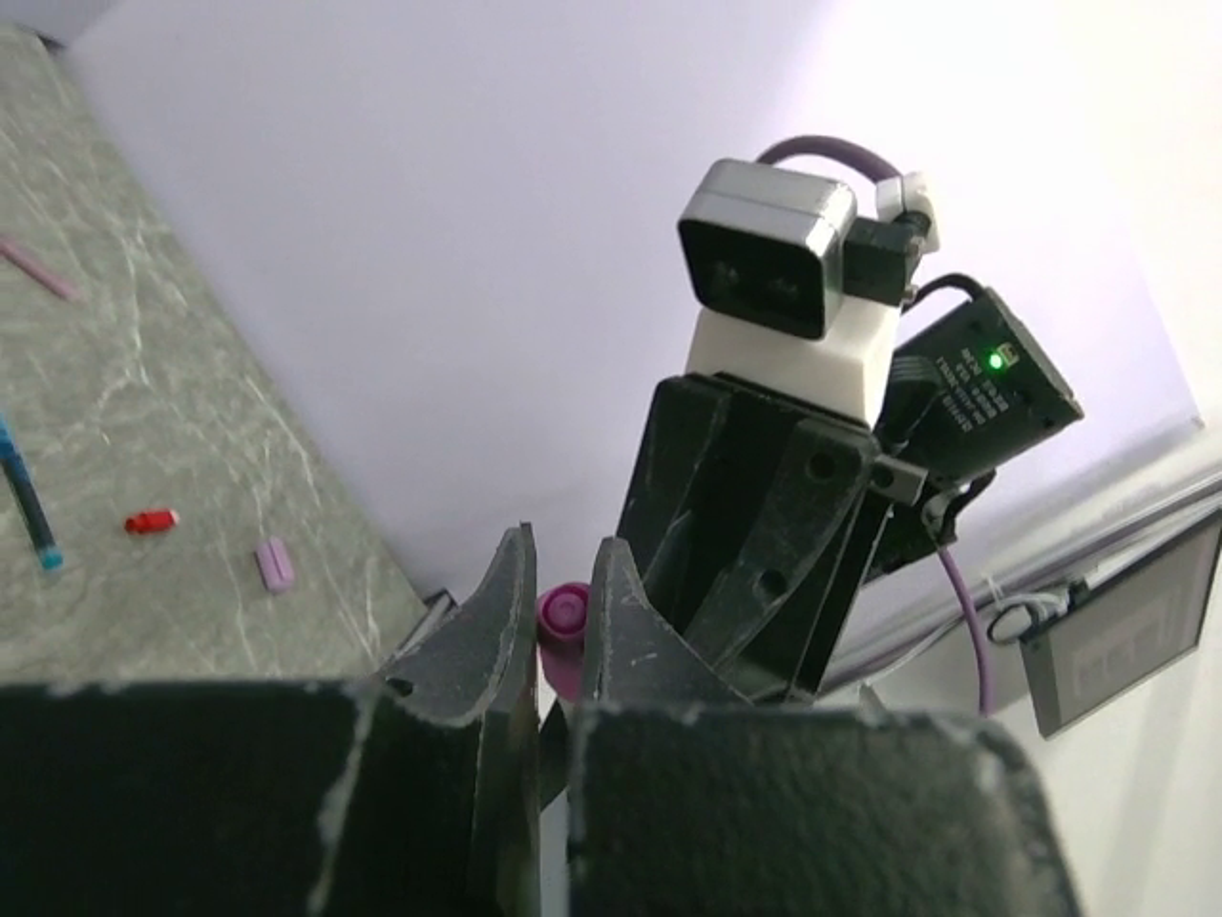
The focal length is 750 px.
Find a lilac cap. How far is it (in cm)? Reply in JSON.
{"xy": [277, 562], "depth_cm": 62.0}
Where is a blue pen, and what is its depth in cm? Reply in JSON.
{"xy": [29, 501], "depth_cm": 45.1}
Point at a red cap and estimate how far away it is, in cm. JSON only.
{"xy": [151, 522], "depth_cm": 52.3}
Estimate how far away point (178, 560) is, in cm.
54.0
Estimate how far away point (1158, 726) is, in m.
0.952
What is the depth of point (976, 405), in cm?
24.7
